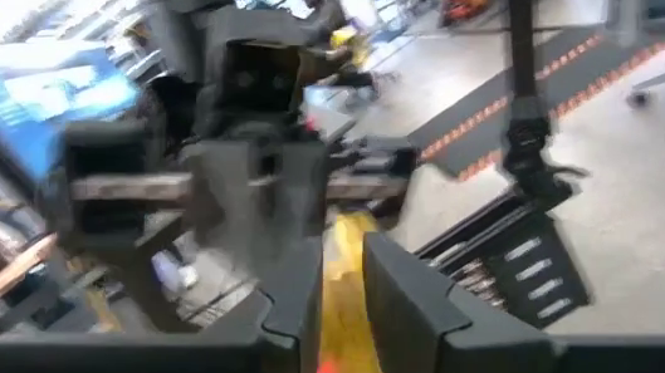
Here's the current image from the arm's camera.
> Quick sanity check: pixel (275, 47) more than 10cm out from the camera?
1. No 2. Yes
2
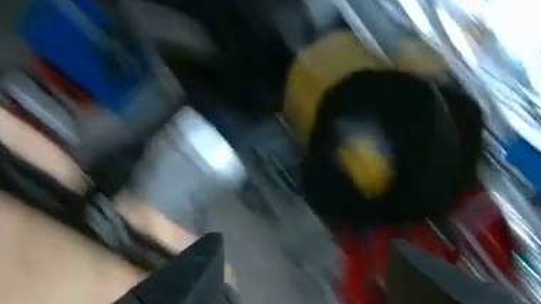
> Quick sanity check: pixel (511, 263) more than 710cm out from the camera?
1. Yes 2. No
2
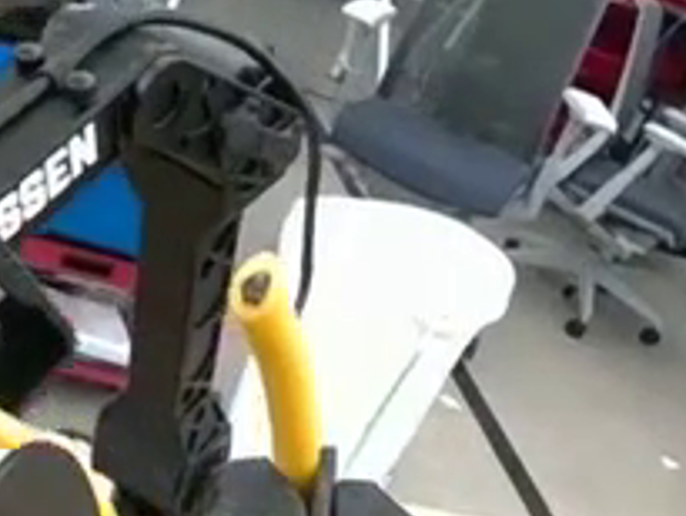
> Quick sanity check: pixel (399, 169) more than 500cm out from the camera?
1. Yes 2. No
2
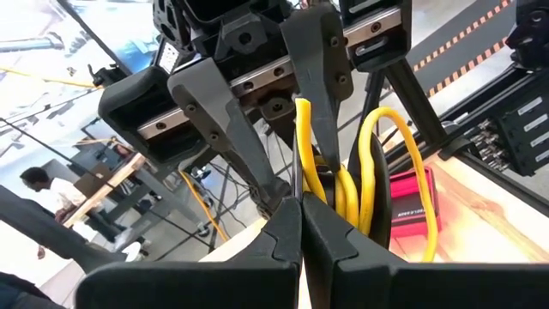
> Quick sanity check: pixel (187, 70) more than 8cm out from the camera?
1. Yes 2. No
1
